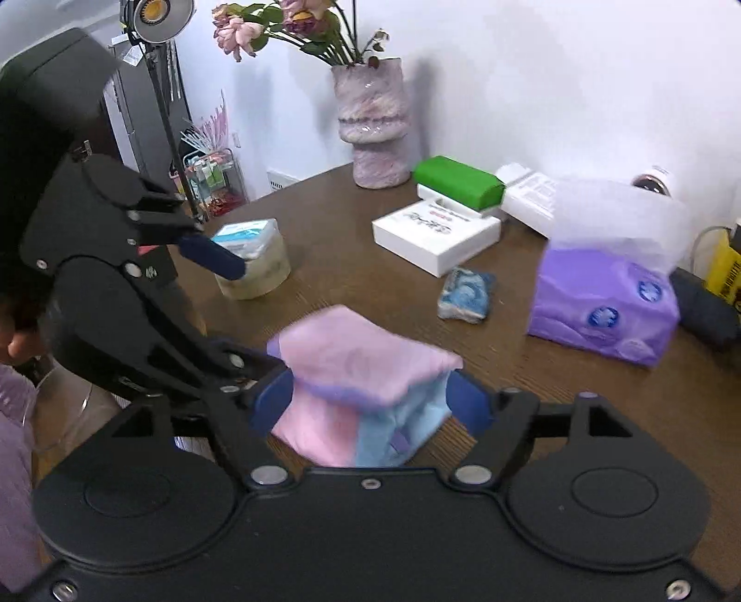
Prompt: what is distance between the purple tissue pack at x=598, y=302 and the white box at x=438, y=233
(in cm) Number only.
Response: 20.3

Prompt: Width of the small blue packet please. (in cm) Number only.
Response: 4.6

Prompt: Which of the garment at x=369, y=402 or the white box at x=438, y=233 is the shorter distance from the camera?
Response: garment

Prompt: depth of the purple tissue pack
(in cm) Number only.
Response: 22.4

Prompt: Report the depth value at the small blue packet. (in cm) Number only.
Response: 31.3

